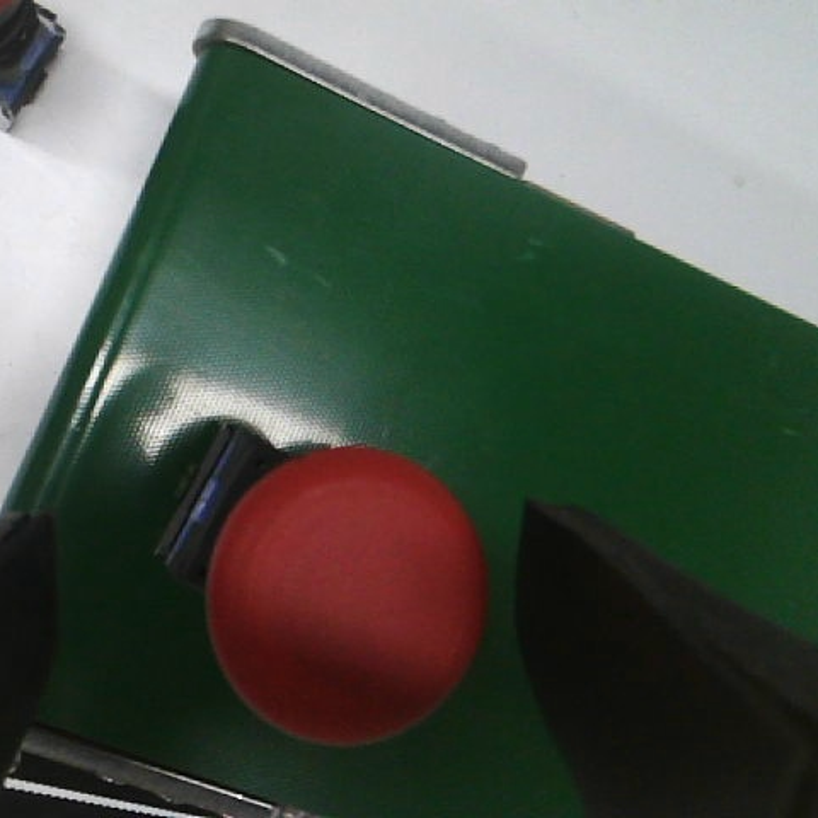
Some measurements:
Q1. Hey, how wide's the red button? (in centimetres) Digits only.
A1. 4.1

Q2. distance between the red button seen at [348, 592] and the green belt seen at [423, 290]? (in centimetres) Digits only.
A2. 9.2

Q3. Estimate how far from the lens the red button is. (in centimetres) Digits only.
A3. 11.7

